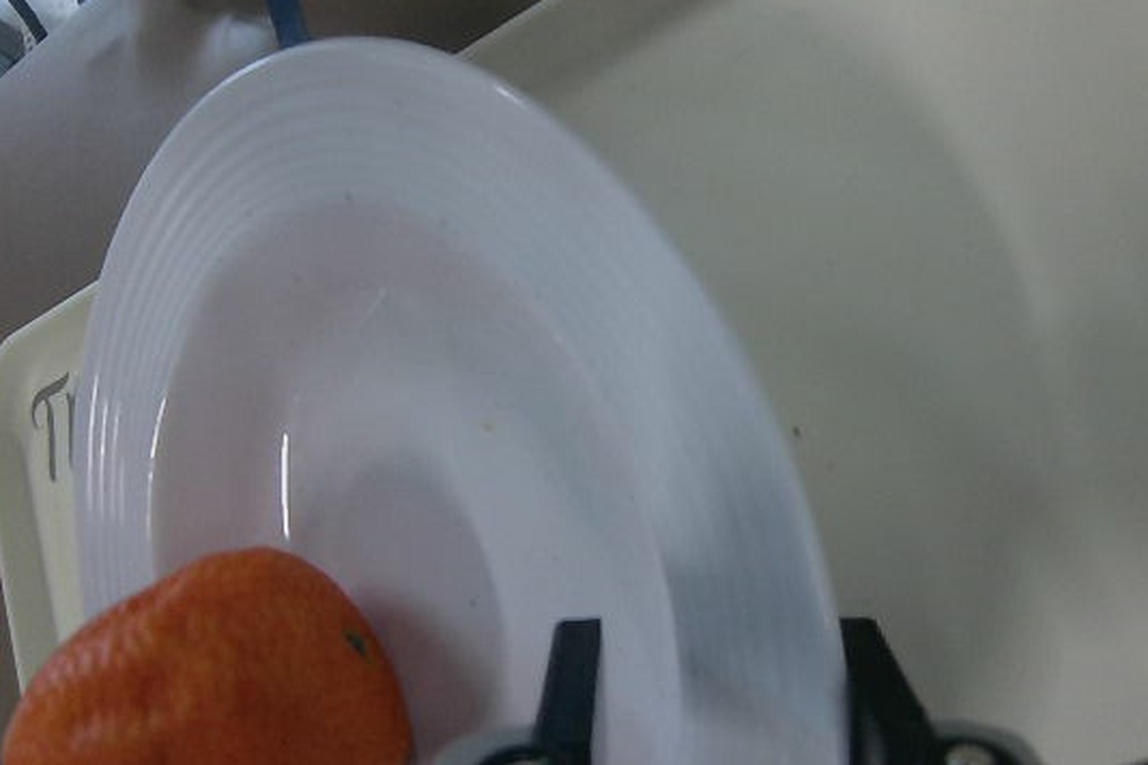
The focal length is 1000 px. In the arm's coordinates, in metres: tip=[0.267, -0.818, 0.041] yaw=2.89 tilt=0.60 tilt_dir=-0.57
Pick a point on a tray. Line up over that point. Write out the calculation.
Tray: at (1022, 235)
Where the gripper would land: (712, 679)
Gap right in the image ≈ 0.044 m
Gap up in the image ≈ 0.071 m
Image right, in the arm's axes = (cos(yaw), sin(yaw)) = (cos(2.89), sin(2.89)) = (-0.969, 0.249)
Image up, in the arm's axes = (-sin(yaw), cos(yaw)) = (-0.249, -0.969)
Move = gap right × image right + gap up × image up = 0.044 × (-0.969, 0.249) + 0.071 × (-0.249, -0.969) = (-0.060, -0.058) m
Target = tip + move = (0.267, -0.818) + (-0.060, -0.058) = (0.207, -0.876) m
Distance to move = √((-0.060)² + (-0.058)²) = 0.083 m
Lined up before the move (within 0.02 m)? 0.083 ≥ 0.02, so no
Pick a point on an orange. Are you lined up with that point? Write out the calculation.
Orange: at (207, 695)
Where the gripper would land: (712, 679)
Gap right in the image ≈ -0.091 m
Gap up in the image ≈ -0.008 m
Image right, in the arm's axes = (cos(yaw), sin(yaw)) = (cos(2.89), sin(2.89)) = (-0.969, 0.249)
Image up, in the arm's axes = (-sin(yaw), cos(yaw)) = (-0.249, -0.969)
Move = gap right × image right + gap up × image up = -0.091 × (-0.969, 0.249) + (-0.008) × (-0.249, -0.969) = (0.090, -0.015) m
Target = tip + move = (0.267, -0.818) + (0.090, -0.015) = (0.357, -0.833) m
Distance to move = √(0.090² + (-0.015)²) = 0.091 m
Lined up (within 0.02 m)? 0.091 ≥ 0.02, so no
